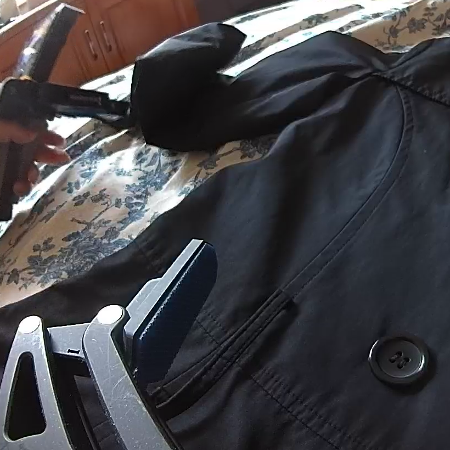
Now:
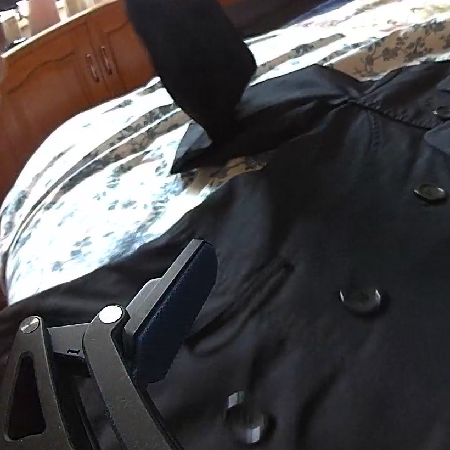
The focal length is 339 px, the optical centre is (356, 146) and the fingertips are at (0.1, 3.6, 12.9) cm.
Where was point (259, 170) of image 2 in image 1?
[258, 160]
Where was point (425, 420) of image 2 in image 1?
out of view
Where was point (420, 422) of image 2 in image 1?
out of view
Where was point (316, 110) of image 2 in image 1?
[333, 83]
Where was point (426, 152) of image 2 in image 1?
out of view
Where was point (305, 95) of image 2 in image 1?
[320, 65]
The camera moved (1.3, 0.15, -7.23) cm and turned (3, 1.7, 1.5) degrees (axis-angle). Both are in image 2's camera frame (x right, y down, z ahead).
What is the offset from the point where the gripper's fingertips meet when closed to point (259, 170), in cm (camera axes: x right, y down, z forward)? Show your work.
Match in image 1: (258, 160)
Lens distortion: small
With the camera's turn undone = (258, 160) rotated by (-3, -1.7, -1.5) degrees = (247, 181)
Shift in x = 247 − 259 = -12 px
Pixels from centre = 247 − 356 = -109 px
Depth = (focal length × move right − pixels from centre × move ahead) / shift = (339 × 1.3 − (-109) × (-7.23)) / (-12) = (440.7 − 788.07) / (-12) = -347.37 / (-12) = 28.9 cm
Right of the camera ≈ -8.6 cm
Down from the camera ≈ 2.1 cm
From the fingertips = (right, down, depth) − fingertips = (-8.6, 2.1, 28.9) − (0.1, 3.6, 12.9) = (-8.7, -1.5, 16.0) cm
Between the fingers? no
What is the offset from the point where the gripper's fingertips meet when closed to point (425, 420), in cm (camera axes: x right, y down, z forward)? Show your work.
Match in image 1: out of view, so can't triangulate
Depth by eye ≈ 11.1 cm
Right of the camera ≈ 3.0 cm
Down from the camera ≈ 12.2 cm
From the fingertips = (right, down, depth) − fingertips = (3.0, 12.2, 11.1) − (0.1, 3.6, 12.9) = (2.9, 8.6, -1.8) cm
Between the fingers? no
